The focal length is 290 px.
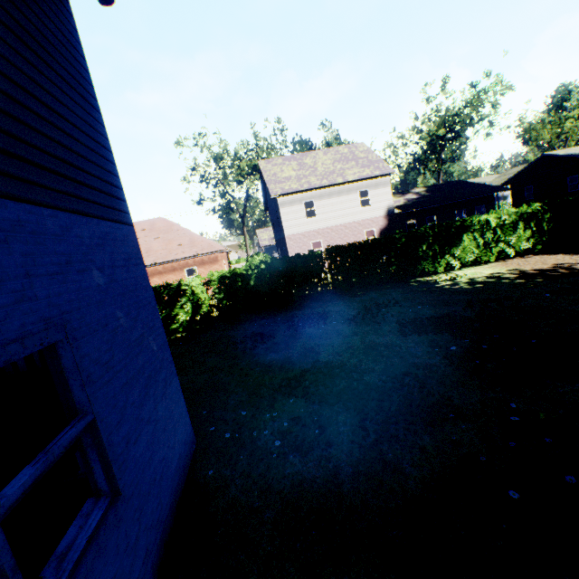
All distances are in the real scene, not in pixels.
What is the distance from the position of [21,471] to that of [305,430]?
3303mm

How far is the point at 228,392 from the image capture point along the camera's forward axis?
20.4 ft

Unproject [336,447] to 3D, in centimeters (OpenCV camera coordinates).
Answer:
(64, 215, 395)

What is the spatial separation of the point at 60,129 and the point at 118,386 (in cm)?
257

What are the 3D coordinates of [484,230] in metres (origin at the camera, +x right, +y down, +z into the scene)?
(8.69, -2.64, 12.91)

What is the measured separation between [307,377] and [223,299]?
7190 millimetres

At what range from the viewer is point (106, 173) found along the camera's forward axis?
365 cm

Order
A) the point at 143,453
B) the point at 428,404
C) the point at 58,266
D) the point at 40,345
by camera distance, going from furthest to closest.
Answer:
the point at 428,404 > the point at 143,453 > the point at 58,266 > the point at 40,345

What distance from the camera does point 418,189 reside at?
30.8 metres

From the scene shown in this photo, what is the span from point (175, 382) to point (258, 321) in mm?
7414

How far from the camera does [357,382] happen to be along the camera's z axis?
5.42 metres

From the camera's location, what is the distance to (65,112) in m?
3.01

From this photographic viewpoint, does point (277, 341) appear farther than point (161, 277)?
No

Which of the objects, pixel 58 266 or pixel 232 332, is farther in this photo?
pixel 232 332

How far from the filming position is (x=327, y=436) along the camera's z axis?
13.8ft

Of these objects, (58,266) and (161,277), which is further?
(161,277)

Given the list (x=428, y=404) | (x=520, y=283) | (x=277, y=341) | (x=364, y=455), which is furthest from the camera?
(x=520, y=283)

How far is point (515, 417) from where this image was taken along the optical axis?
3750 millimetres

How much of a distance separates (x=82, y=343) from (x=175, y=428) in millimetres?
2126

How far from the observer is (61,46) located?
3234mm

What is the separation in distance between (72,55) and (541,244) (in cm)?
1801

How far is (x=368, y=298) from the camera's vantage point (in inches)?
465

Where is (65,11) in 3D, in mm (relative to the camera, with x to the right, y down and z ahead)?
(-2746, -3412, 3551)
